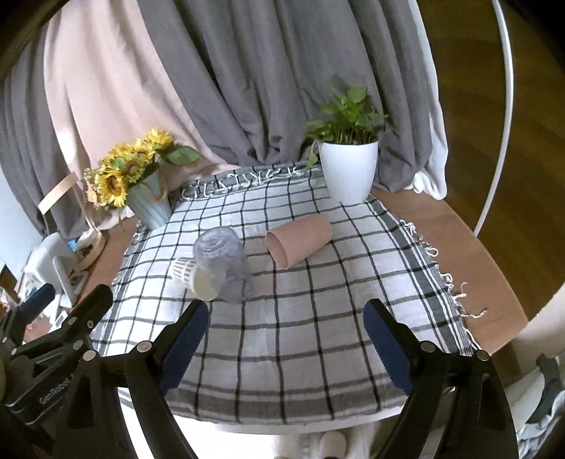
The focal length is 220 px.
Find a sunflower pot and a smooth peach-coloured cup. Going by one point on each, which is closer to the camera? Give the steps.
Sunflower pot: pixel (148, 201), depth ≈ 50.4 cm
Smooth peach-coloured cup: pixel (291, 243), depth ≈ 34.9 cm
Compare the depths: 34.9 < 50.4
Answer: smooth peach-coloured cup
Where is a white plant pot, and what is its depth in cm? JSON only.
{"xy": [348, 166], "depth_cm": 43.1}
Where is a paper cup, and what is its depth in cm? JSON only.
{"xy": [204, 284], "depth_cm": 33.8}
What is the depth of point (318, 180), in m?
0.601
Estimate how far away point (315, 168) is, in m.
0.622
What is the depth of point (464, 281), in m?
0.295
